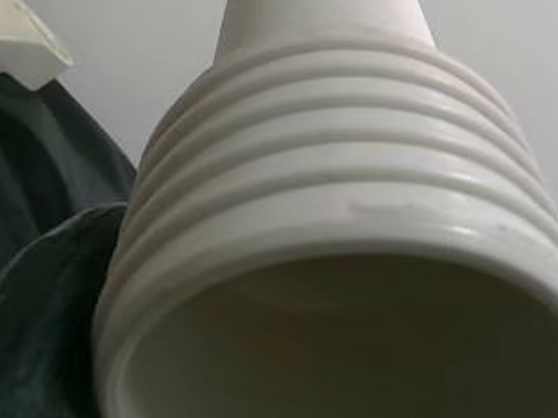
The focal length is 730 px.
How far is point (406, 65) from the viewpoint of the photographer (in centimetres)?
6.7

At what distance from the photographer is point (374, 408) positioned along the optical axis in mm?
81

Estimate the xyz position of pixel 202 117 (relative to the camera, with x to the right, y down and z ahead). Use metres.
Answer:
(-0.007, -0.009, 0.069)

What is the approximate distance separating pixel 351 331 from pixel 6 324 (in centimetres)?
3.9

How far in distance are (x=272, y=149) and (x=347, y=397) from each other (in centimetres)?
3.4

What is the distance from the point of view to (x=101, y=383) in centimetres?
6.7

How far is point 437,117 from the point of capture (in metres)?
0.063

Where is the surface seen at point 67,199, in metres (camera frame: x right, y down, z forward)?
(-0.120, -0.006, 0.422)

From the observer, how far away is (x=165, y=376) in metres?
0.075

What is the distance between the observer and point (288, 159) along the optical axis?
0.197 ft

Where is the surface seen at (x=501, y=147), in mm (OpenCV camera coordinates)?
(21, -6, 67)

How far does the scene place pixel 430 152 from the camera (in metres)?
0.060

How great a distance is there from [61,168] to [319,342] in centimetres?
37.8

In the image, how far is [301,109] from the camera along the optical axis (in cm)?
6.4

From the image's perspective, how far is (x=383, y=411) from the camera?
8.1 cm
